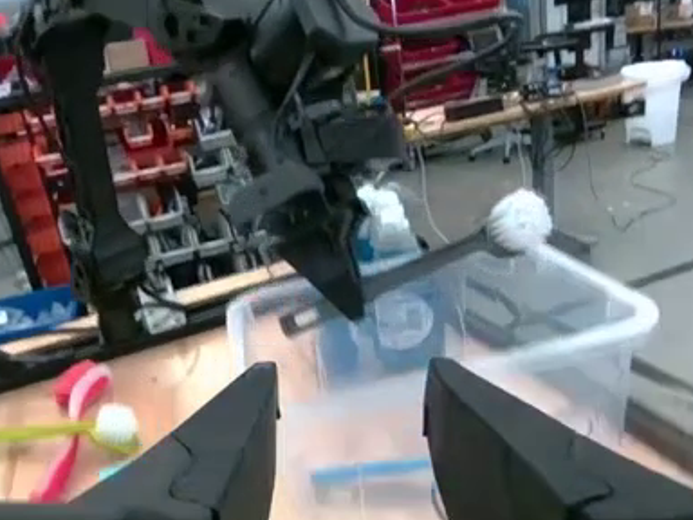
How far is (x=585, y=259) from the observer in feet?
9.779

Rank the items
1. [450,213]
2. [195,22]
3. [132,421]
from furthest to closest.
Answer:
[450,213] > [132,421] > [195,22]

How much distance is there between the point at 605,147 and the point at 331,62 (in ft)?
16.184

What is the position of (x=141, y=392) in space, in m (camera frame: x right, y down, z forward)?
(-0.233, 0.151, 0.637)

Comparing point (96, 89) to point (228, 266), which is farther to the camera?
point (228, 266)

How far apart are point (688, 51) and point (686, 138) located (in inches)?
59.83

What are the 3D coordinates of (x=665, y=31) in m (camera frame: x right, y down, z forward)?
(2.901, -2.089, 5.727)

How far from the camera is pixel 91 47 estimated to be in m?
0.589

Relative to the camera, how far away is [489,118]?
2695 millimetres

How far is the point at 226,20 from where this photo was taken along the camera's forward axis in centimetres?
40.4

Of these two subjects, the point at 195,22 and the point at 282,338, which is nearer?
the point at 195,22

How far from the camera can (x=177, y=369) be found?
0.682m

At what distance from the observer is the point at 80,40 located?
576mm

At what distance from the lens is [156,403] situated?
0.613 meters

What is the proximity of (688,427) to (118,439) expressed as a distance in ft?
1.546

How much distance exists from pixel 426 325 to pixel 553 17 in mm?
5590

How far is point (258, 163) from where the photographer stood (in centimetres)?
40.9

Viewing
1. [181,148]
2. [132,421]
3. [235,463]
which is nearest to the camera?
[235,463]

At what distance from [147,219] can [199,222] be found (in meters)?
0.228

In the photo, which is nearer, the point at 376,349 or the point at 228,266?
the point at 376,349

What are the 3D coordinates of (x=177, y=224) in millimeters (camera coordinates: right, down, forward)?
(-692, -143, 2337)

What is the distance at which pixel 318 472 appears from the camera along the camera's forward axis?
0.340 metres

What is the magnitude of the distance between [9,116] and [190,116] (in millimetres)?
783
